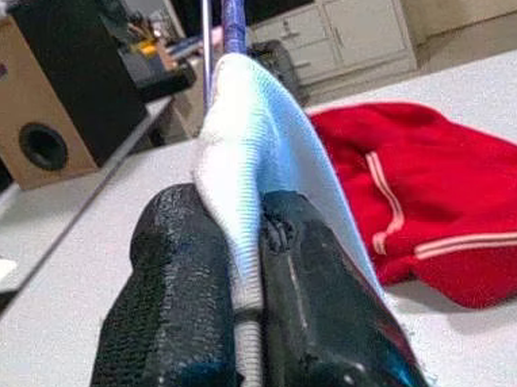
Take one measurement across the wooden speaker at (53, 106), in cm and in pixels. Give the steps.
Real size: about 32.4 cm
Endpoints: (10, 11), (83, 172)
Size in pixels = sqrt((83 - 10)^2 + (172 - 11)^2) = 177 px
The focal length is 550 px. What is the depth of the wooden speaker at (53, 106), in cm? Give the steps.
Distance = focal length * real size / size in pixels = 550 * 32.4 / 177 = 100.7 cm
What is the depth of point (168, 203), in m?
0.083
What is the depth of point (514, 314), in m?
0.402
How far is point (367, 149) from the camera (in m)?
0.602
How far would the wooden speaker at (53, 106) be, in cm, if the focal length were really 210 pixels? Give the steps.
Distance = focal length * real size / size in pixels = 210 * 32.4 / 177 = 38.4 cm
